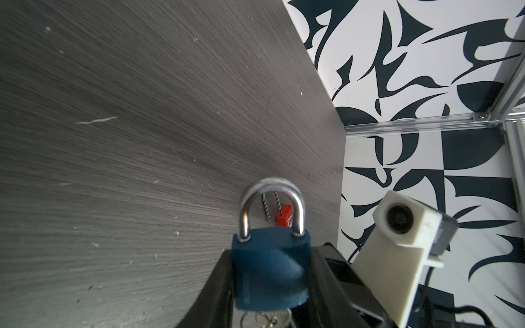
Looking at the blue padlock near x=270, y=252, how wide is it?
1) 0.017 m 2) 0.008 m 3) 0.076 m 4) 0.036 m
4

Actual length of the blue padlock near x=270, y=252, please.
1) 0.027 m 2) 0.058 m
2

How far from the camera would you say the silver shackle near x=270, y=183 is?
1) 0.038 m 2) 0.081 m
2

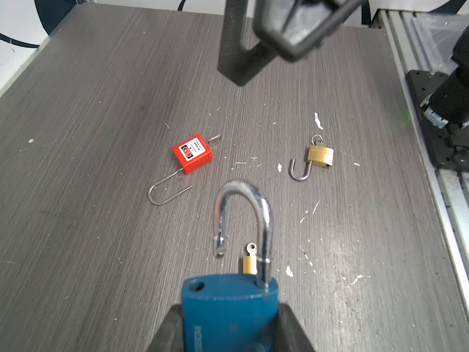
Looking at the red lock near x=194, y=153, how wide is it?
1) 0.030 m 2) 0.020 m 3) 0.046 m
3

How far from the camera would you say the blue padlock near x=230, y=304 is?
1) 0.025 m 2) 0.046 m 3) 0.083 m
3

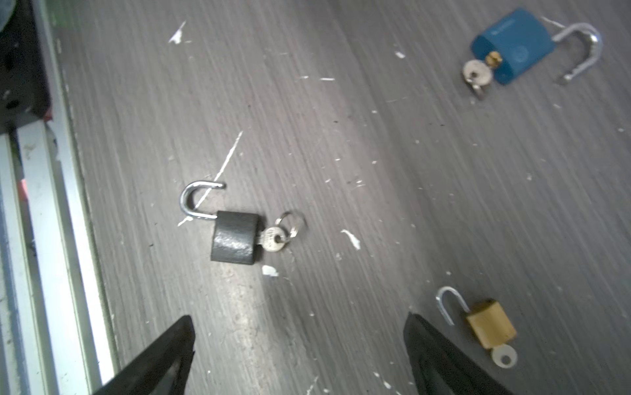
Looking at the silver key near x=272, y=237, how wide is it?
0.017 m

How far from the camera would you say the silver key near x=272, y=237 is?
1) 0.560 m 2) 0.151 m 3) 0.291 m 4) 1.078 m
2

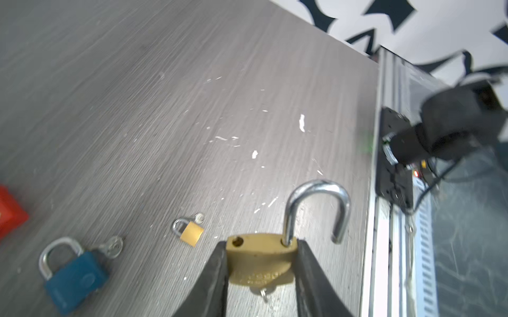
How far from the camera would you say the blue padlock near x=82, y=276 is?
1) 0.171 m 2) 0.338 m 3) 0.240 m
1

